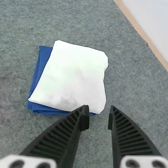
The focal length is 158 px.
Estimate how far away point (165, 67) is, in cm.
42.6
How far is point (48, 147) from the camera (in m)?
0.083
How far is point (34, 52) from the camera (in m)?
0.336
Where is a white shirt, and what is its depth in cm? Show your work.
Pixel: (71, 82)
Opposite edges: (64, 110), (81, 46)
Span in pixels = sqrt((81 - 64)^2 + (110 - 46)^2) = 66 px
True span ≈ 13.5 cm
Depth = focal length * true span / span in pixels = 158 * 13.5 / 66 = 32.3 cm
